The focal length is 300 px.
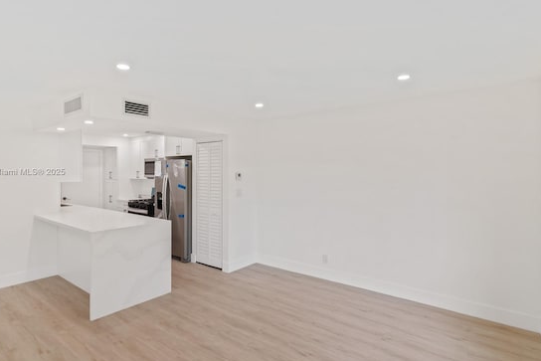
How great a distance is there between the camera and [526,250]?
3.01 meters

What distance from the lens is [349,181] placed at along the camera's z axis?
13.5 ft

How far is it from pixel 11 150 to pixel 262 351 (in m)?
4.13

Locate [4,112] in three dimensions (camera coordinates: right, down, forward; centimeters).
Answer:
(-355, -90, 384)

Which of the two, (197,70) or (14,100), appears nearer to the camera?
(197,70)

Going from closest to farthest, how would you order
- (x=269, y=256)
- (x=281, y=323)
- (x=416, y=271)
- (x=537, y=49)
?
1. (x=537, y=49)
2. (x=281, y=323)
3. (x=416, y=271)
4. (x=269, y=256)

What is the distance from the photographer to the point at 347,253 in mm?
4160

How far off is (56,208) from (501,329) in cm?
562

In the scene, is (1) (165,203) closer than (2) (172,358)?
No

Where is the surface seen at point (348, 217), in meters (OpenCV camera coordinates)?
(1.04, 0.49, 4.13)

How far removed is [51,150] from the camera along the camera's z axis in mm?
4302

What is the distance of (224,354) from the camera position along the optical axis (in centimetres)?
254

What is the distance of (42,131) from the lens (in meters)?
4.15

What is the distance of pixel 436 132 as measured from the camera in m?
3.48

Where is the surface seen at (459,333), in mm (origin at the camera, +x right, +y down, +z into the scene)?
(1752, 1420, 2951)

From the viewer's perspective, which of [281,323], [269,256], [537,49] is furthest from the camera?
[269,256]

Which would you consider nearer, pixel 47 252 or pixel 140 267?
pixel 140 267

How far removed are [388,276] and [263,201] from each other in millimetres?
2134

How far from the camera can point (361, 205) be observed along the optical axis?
4.02 metres

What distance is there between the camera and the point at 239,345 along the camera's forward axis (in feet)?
8.77

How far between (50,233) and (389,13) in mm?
4956

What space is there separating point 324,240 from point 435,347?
6.10 ft

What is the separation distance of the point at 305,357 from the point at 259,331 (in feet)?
1.79
